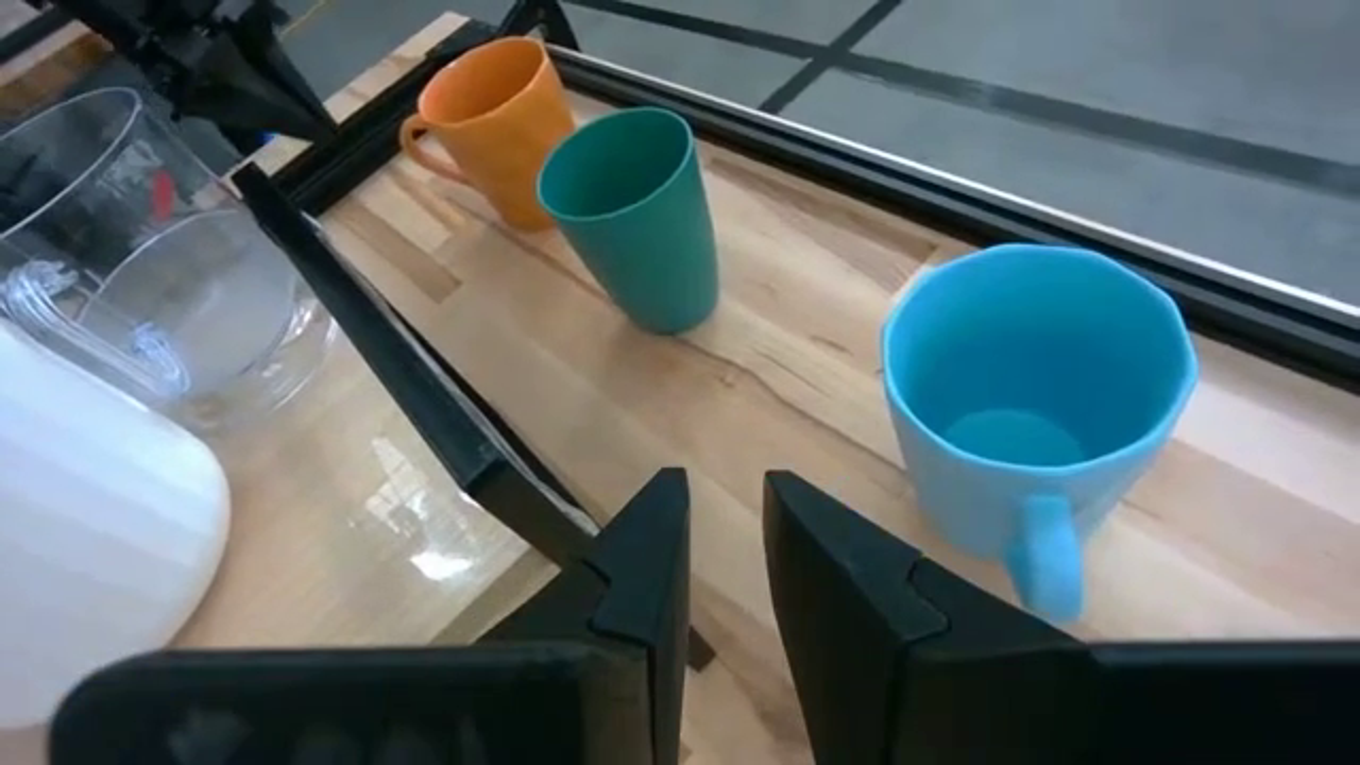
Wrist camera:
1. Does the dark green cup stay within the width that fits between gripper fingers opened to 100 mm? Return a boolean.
True
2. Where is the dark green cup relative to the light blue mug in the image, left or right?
Left
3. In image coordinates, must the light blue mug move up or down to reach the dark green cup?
Up
